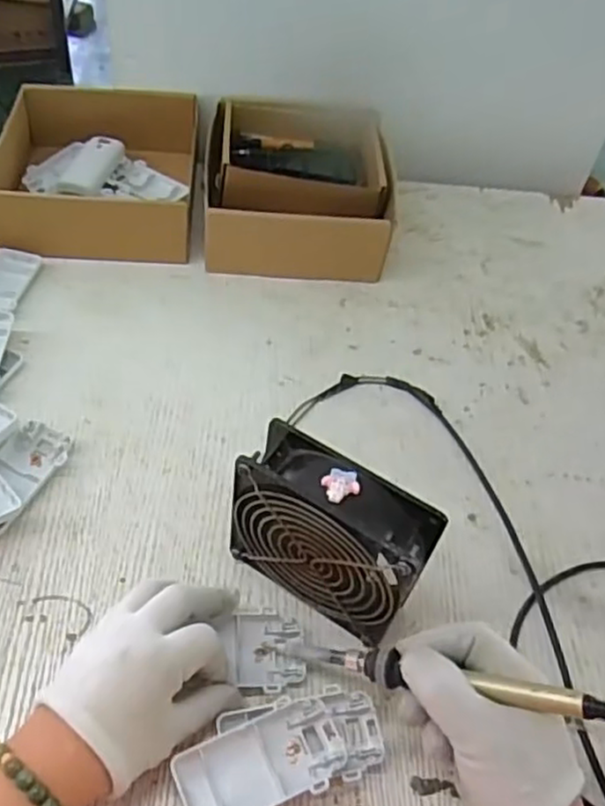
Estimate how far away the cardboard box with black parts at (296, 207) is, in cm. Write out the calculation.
Edge pixels: (204, 193), (395, 192)
Physical size ≈ 19.2 cm
Apparent size = √((395 - 204)² + (193 - 192)²) = 191 px
Focal length ≈ 700 px
Depth = focal length · physical size / apparent size = 700 · 19.2 / 191 = 70.4 cm
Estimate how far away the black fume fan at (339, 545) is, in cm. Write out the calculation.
Edge pixels: (234, 463), (422, 572)
Physical size ≈ 13.7 cm
Apparent size = √((422 - 234)² + (572 - 463)²) = 217 px
Depth = focal length · physical size / apparent size = 700 · 13.7 / 217 = 44.2 cm
